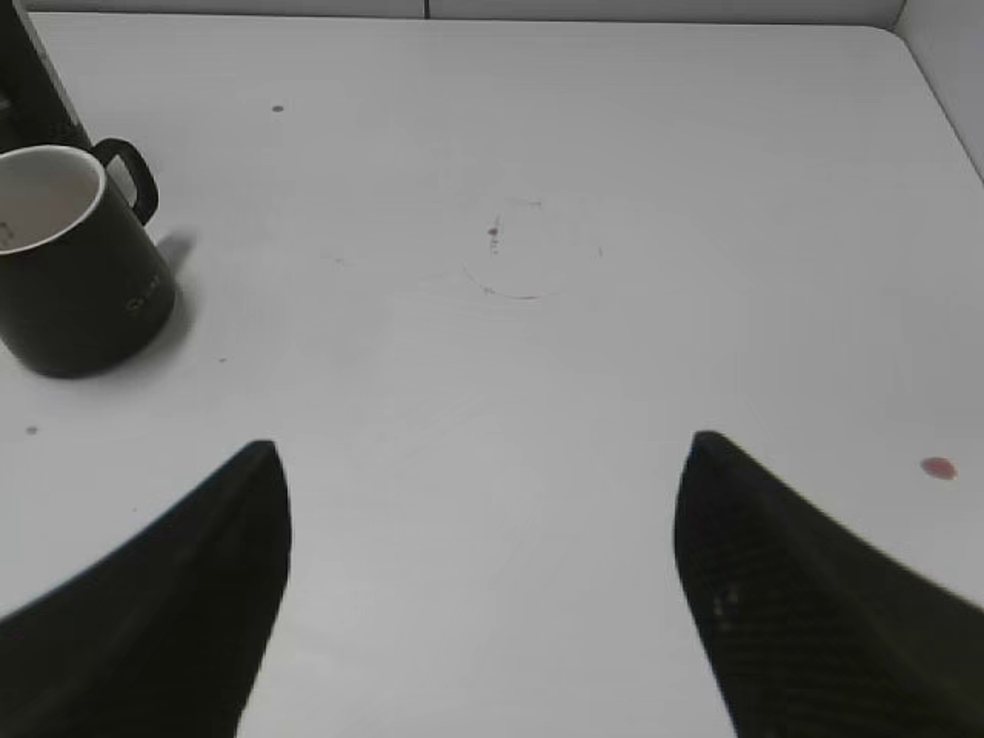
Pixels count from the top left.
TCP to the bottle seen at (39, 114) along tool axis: 14 in
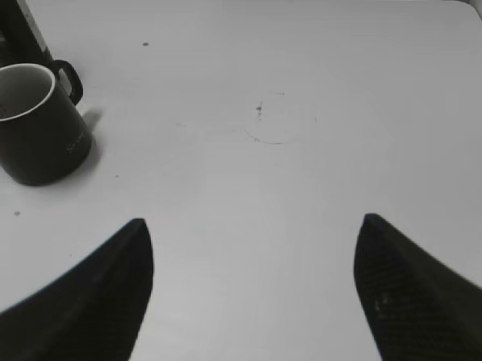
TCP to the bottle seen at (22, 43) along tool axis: 14 in
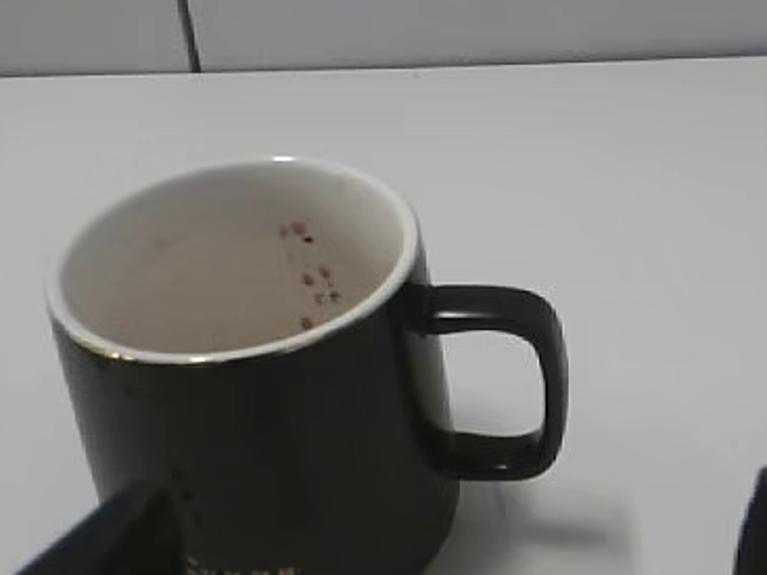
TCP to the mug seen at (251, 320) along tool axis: 6 in
